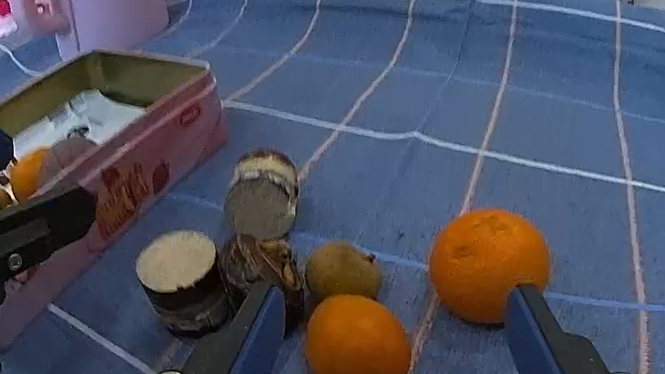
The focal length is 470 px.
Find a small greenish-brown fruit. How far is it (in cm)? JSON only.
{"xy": [345, 271], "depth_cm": 17.1}
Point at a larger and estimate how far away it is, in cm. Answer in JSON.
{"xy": [489, 263], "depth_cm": 16.0}
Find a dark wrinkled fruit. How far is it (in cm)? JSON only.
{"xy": [262, 263], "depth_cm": 15.9}
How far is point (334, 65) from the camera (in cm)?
36.4
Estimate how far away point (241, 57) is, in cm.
38.3
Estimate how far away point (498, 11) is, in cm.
36.7
